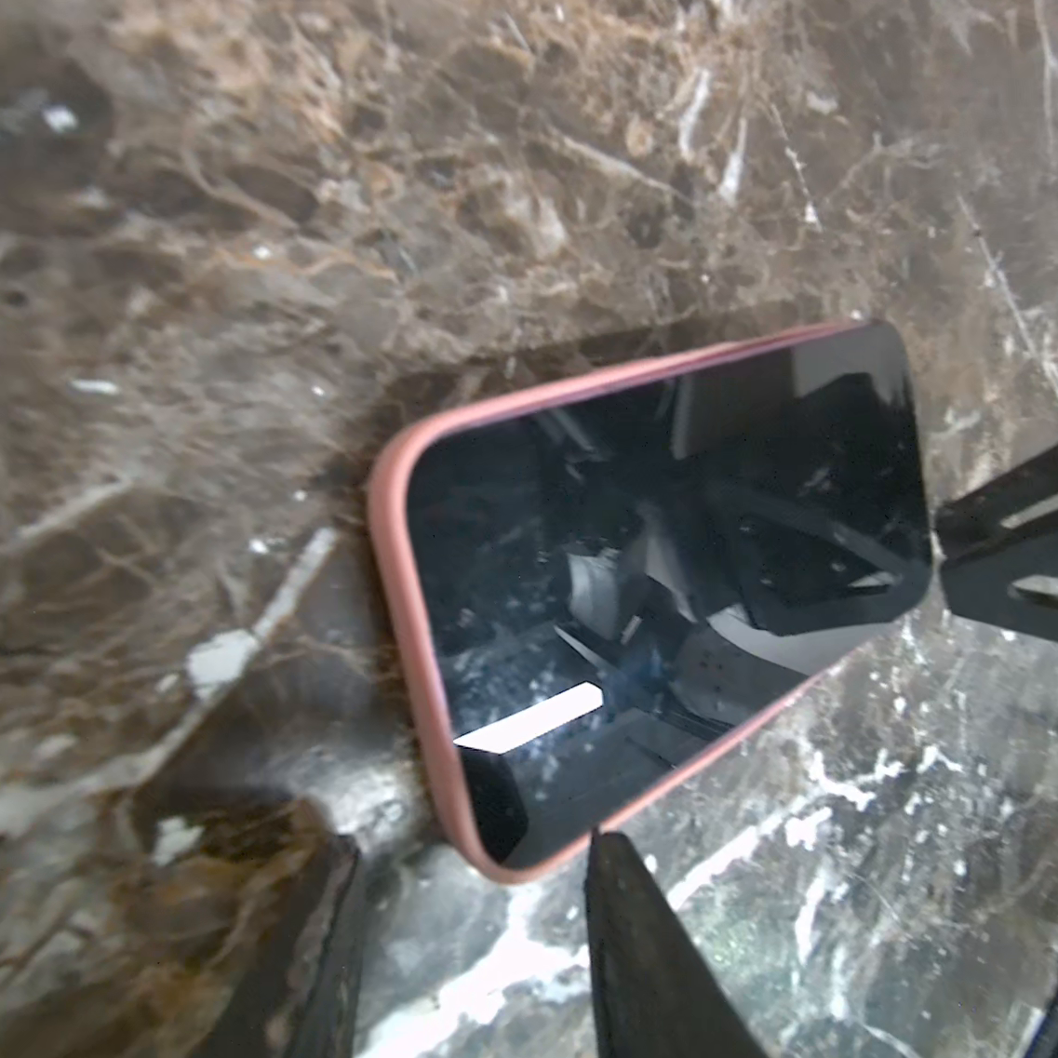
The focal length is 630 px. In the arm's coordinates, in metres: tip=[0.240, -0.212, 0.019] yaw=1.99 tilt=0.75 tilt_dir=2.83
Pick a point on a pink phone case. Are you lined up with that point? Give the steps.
Pink phone case: at (392, 577)
Spot straight below the gripper: (442, 857)
Gap right in the image ~ -0.011 m
Gap up in the image ~ 0.042 m
Image right, in the arm's axes = (cos(yaw), sin(yaw)) = (cos(1.99), sin(1.99)) = (-0.407, 0.913)
Image up, in the arm's axes = (-sin(yaw), cos(yaw)) = (-0.913, -0.407)
Move = gap right * image right + gap up * image up = -0.011 * (-0.407, 0.913) + 0.042 * (-0.913, -0.407) = (-0.034, -0.027) m
Goal = tip + move = (0.240, -0.212) + (-0.034, -0.027) = (0.206, -0.239) m
Distance to move = sqrt((-0.034)**2 + (-0.027)**2) = 0.043 m
Lined up (within 0.02 m)? 0.043 >= 0.02, so no
